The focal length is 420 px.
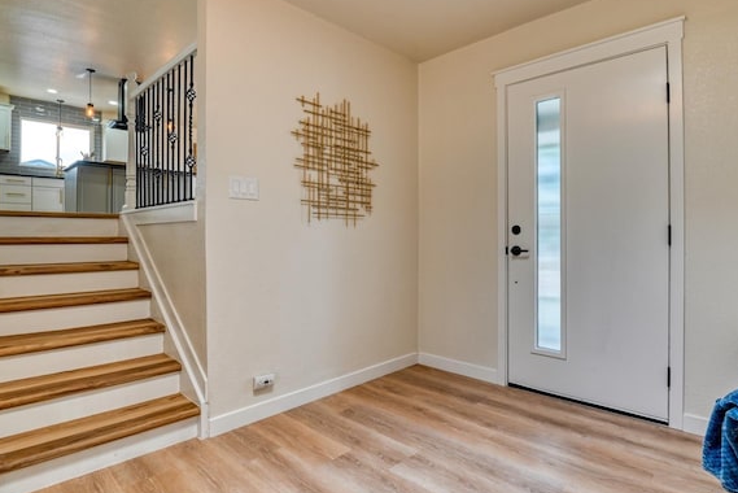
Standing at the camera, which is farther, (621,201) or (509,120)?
(509,120)

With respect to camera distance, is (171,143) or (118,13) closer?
(171,143)

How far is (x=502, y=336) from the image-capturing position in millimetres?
2967

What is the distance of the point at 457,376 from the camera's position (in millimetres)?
3175

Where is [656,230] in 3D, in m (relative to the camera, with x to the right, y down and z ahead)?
(1.60, -0.09, 2.34)

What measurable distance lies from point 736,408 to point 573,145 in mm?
1924

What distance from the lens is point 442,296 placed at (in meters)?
3.35

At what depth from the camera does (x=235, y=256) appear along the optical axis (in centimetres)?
232

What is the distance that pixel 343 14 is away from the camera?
2685 millimetres

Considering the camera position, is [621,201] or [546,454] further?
[621,201]

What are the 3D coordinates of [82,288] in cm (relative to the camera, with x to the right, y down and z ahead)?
(-183, 27, 264)

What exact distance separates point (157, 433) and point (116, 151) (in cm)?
545

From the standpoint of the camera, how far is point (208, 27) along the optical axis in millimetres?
2172

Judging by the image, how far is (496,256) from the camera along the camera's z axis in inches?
118

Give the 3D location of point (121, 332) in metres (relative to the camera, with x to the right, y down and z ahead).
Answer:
(-1.39, 0.48, 2.32)

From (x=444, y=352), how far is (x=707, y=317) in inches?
66.9

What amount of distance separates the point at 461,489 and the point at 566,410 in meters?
1.13

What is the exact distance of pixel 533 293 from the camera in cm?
280

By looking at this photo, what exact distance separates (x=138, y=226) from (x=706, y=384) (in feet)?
11.9

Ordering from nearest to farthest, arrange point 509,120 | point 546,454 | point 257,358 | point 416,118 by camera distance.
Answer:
point 546,454
point 257,358
point 509,120
point 416,118

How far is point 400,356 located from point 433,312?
447 mm

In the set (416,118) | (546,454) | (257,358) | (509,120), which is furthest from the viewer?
(416,118)

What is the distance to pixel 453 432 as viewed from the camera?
7.39 feet
